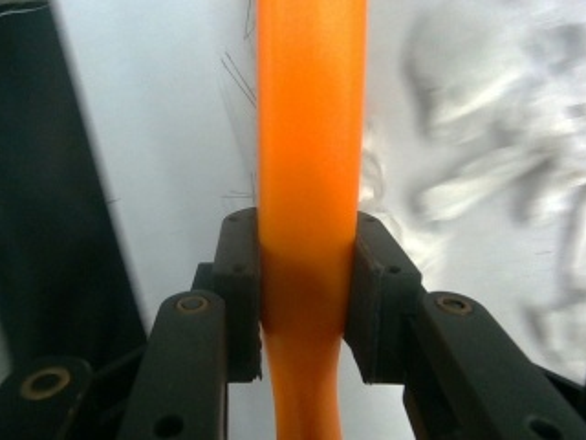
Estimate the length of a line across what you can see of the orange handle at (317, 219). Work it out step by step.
Real span ~ 2.0 cm
Opposite edges: (260, 219), (354, 219)
Span in the image = 354 - 260 = 94 px
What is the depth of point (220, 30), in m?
0.16
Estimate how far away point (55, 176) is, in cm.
25.8
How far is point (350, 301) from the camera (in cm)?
9.0
